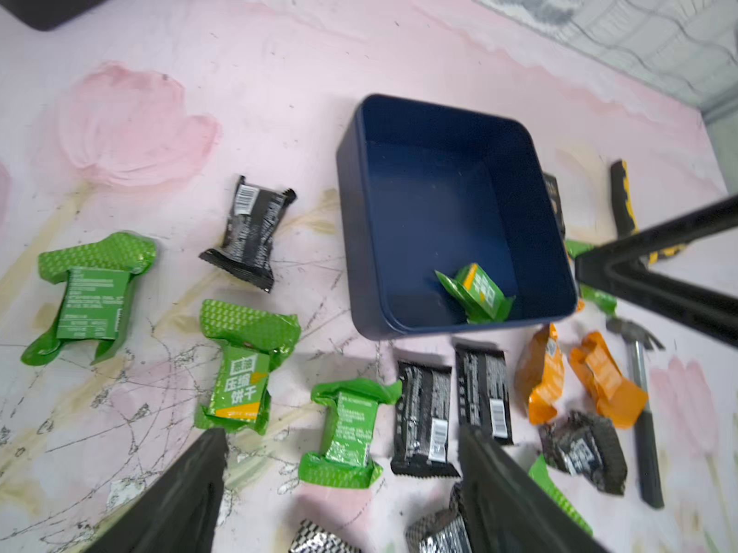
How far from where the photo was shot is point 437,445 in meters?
0.240

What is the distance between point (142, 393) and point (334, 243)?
17.1cm

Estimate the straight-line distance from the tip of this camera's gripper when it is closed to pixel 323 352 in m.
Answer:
0.150

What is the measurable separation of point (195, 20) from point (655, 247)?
38.1 cm

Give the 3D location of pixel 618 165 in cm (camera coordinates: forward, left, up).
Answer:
(45.5, -34.0, 14.3)

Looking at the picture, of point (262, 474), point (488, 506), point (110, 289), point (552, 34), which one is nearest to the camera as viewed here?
point (488, 506)

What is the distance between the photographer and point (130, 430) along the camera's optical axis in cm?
18.3

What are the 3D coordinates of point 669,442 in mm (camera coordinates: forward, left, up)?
(362, -317, -165)

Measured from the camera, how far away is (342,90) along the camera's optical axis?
0.319m

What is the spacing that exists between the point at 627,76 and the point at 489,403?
669 mm

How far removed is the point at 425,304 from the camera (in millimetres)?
288

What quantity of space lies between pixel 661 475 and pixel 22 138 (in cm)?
62.4

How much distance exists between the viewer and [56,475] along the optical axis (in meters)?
0.165

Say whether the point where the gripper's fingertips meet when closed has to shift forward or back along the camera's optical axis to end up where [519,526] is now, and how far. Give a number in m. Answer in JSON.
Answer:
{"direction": "back", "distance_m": 0.025}

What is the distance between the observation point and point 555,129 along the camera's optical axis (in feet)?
1.456

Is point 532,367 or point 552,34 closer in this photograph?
point 532,367

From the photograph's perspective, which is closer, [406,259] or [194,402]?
[194,402]

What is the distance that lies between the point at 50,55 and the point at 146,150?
0.329 feet

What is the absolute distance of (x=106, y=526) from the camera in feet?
0.552

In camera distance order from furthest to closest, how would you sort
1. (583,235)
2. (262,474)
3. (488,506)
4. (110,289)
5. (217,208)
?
1. (583,235)
2. (217,208)
3. (262,474)
4. (110,289)
5. (488,506)

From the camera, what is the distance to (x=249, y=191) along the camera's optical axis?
9.11 inches

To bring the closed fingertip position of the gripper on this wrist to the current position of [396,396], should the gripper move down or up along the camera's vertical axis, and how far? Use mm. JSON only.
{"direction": "down", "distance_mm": 34}

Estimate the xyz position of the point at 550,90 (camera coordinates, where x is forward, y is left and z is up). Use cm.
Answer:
(46.6, -25.9, 25.1)

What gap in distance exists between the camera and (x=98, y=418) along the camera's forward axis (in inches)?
7.02

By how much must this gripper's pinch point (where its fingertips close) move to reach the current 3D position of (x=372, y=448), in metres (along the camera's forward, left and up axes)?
(0.143, -0.010, -0.073)

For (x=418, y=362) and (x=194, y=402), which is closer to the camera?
(x=194, y=402)

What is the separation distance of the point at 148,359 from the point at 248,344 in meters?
0.066
